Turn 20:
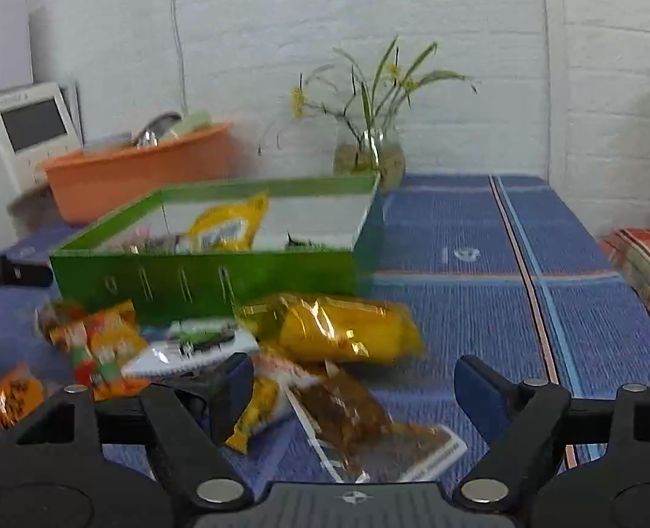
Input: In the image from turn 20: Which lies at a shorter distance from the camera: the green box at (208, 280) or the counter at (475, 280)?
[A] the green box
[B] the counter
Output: [A]
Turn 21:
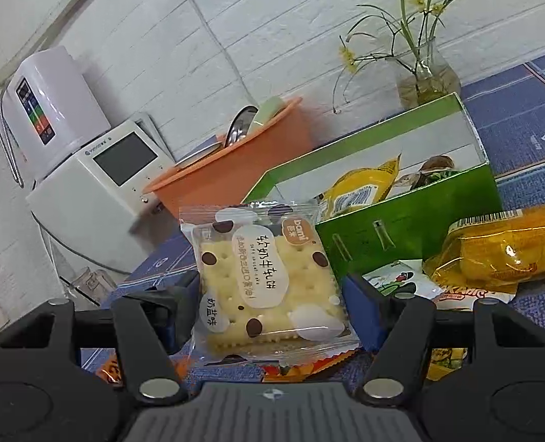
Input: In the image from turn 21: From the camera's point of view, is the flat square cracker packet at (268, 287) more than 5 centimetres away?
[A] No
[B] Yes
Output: [B]
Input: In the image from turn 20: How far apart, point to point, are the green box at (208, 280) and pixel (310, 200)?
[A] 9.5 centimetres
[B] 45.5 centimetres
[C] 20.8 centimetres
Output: [C]
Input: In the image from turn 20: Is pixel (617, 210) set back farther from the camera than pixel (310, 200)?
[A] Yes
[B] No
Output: [A]
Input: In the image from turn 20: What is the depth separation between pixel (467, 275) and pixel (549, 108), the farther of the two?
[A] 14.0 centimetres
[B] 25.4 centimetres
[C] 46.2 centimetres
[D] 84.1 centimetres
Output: [B]
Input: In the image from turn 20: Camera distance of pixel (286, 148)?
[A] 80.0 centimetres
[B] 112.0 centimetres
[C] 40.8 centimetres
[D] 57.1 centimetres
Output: [A]
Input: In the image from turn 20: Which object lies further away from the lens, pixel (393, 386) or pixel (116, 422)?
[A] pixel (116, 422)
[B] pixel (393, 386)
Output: [B]
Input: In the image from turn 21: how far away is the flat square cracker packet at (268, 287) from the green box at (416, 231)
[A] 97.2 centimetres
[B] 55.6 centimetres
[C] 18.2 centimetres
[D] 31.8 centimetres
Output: [C]
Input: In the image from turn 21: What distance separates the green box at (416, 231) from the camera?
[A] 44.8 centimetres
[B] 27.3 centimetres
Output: [B]
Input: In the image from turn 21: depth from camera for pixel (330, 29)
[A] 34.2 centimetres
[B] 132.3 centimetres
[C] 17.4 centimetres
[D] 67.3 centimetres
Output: [D]
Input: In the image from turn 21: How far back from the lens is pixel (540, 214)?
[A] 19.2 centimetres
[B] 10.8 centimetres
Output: [A]
